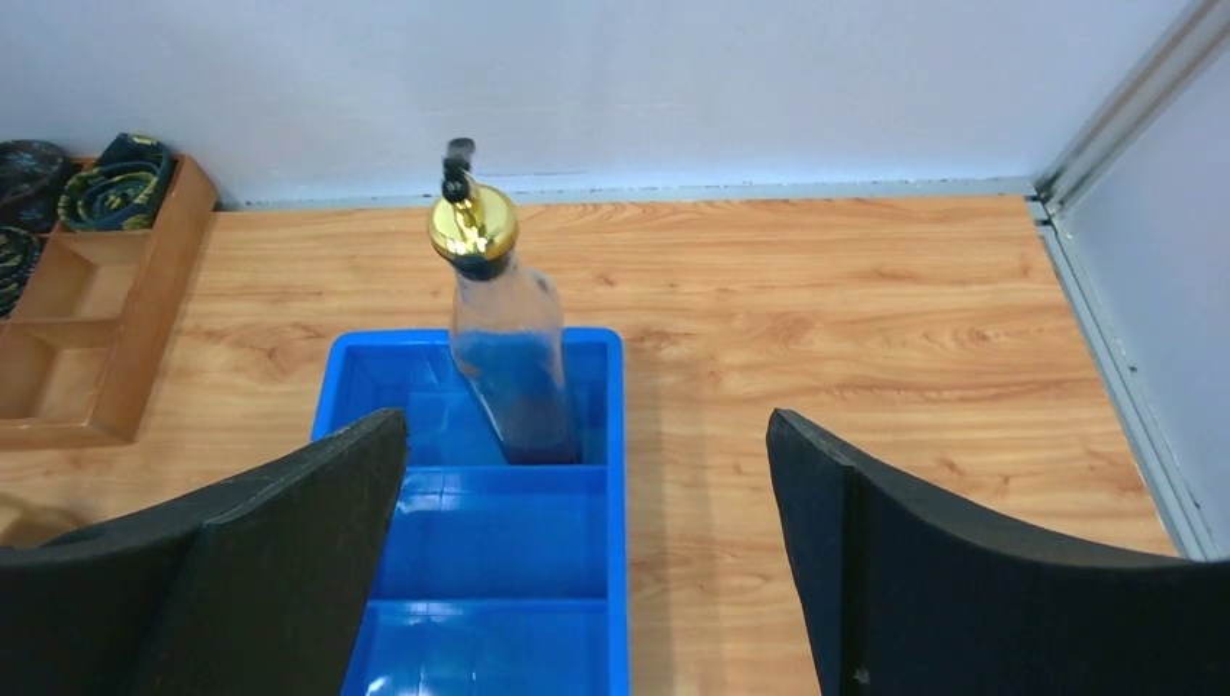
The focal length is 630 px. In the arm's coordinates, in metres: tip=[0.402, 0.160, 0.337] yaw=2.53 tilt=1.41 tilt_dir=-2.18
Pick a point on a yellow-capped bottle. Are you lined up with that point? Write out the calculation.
Yellow-capped bottle: at (505, 329)
Going straight down, the gripper lands at: (610, 592)
Error right in the image ≈ -0.045 m
Error up in the image ≈ 0.094 m
Image right, in the arm's axes = (cos(yaw), sin(yaw)) = (cos(2.53), sin(2.53)) = (-0.819, 0.574)
Image up, in the arm's axes = (-sin(yaw), cos(yaw)) = (-0.574, -0.819)
Move = error right · image right + error up · image up = -0.045 · (-0.819, 0.574) + 0.094 · (-0.574, -0.819) = (-0.017, -0.103) m
New position = tip + move = (0.402, 0.160) + (-0.017, -0.103) = (0.385, 0.057) m
Length of the move = √((-0.017)² + (-0.103)²) = 0.104 m
Lined up (within 0.02 m)? 0.104 ≥ 0.02, so no
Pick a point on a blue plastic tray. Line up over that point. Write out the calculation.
Blue plastic tray: at (498, 608)
Going straight down, the gripper lands at: (610, 592)
Error right in the image ≈ -0.074 m
Error up in the image ≈ -0.001 m
Image right, in the arm's axes = (cos(yaw), sin(yaw)) = (cos(2.53), sin(2.53)) = (-0.819, 0.574)
Image up, in the arm's axes = (-sin(yaw), cos(yaw)) = (-0.574, -0.819)
Move = error right · image right + error up · image up = -0.074 · (-0.819, 0.574) + (-0.001) · (-0.574, -0.819) = (0.061, -0.042) m
New position = tip + move = (0.402, 0.160) + (0.061, -0.042) = (0.463, 0.118) m
Length of the move = √(0.061² + (-0.042)²) = 0.074 m
Lined up already (within 0.02 m)? 0.074 ≥ 0.02, so no
